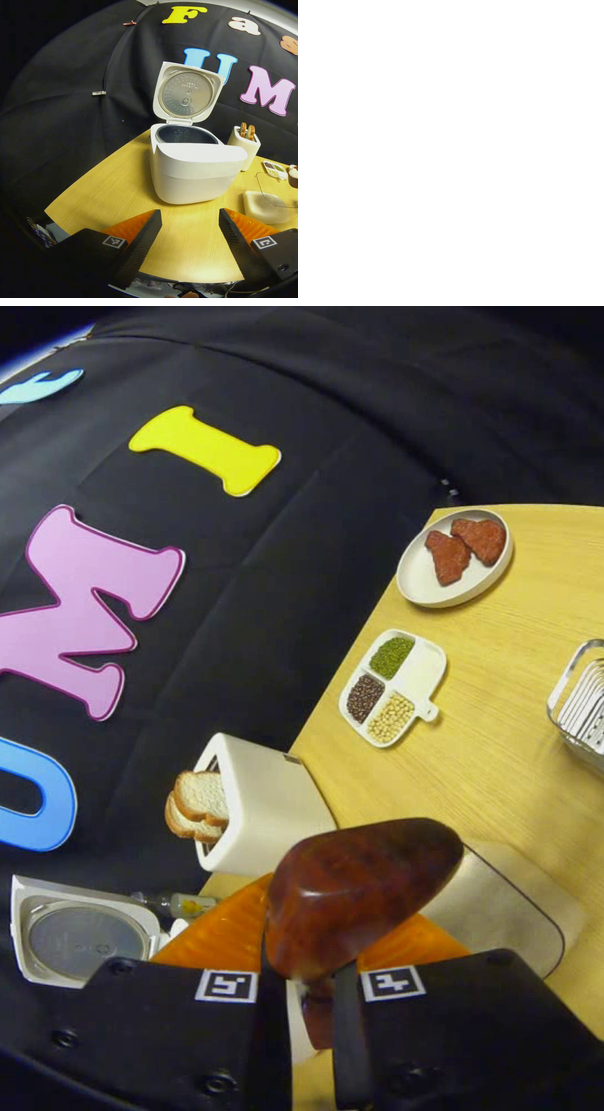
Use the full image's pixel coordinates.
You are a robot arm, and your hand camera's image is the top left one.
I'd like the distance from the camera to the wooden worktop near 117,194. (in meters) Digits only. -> 0.351
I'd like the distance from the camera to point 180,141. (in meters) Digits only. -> 0.512
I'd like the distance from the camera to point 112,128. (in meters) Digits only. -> 0.901
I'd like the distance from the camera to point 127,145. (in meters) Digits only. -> 0.619
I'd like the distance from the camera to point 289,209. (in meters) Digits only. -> 0.220
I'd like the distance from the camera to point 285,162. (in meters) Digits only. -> 0.561
